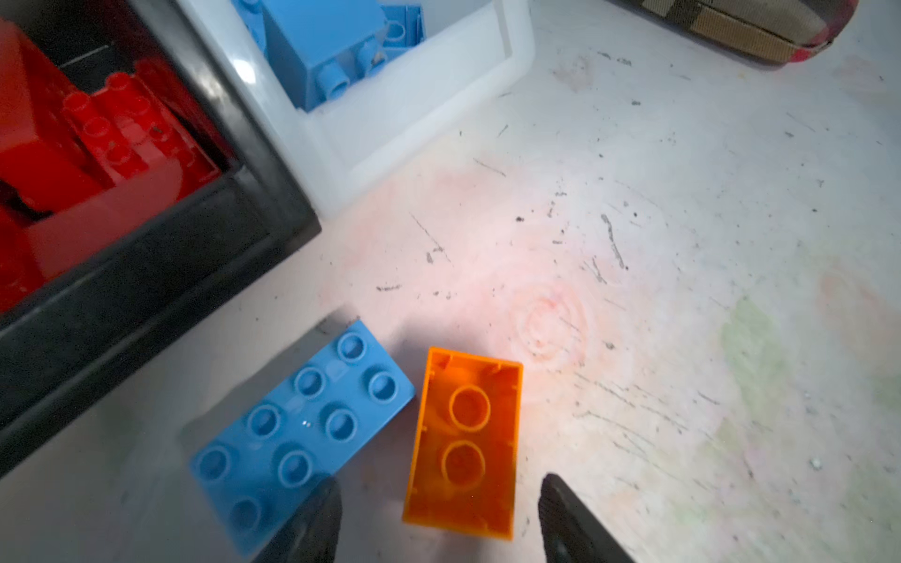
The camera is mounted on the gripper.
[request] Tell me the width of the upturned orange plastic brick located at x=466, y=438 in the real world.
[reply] 1.2 in
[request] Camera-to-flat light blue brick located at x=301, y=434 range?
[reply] 3.7 in
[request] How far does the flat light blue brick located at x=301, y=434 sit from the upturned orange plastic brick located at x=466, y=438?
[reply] 2.0 in
